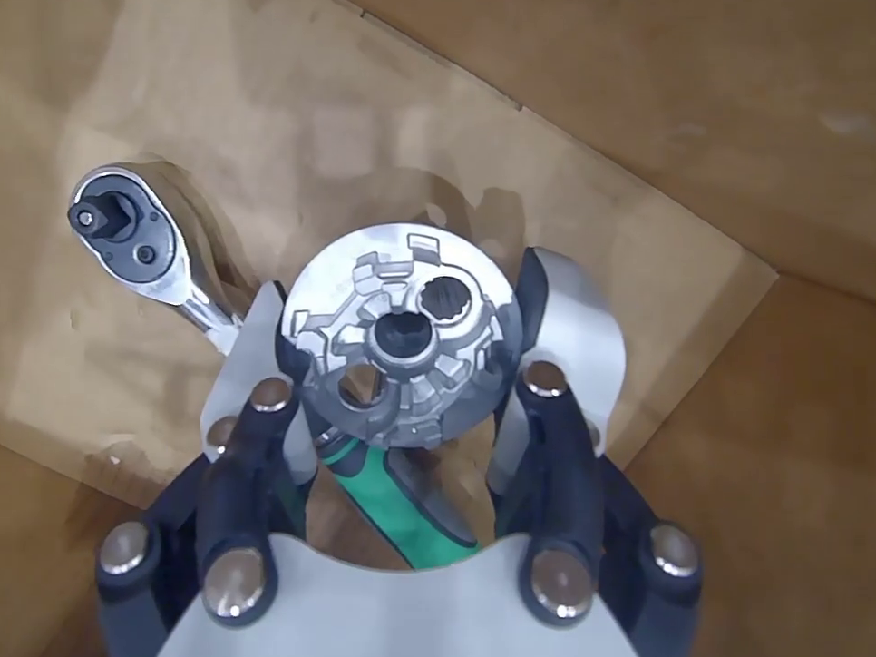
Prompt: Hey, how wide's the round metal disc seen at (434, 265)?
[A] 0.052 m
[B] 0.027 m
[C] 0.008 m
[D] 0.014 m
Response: [A] 0.052 m

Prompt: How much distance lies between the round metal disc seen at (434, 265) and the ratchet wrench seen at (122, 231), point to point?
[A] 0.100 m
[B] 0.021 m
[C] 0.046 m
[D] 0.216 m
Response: [A] 0.100 m

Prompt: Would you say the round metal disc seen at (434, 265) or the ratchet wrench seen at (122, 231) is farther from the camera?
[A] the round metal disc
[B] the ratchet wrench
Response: [B] the ratchet wrench

